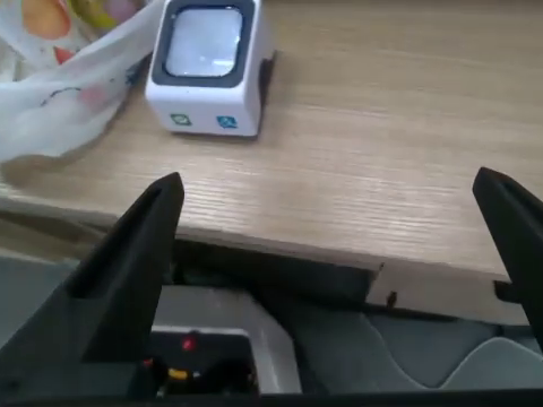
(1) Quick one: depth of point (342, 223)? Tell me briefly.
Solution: About 0.292m.
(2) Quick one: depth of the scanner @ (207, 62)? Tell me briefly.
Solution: That's 0.297m.
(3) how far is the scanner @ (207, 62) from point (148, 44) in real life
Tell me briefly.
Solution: Roughly 0.075m in a straight line.
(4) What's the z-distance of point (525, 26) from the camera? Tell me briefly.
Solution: Estimated at 0.339m.
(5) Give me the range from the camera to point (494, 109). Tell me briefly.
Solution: Point (494, 109) sits about 0.311m away.
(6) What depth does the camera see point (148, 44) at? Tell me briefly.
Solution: Close to 0.335m.
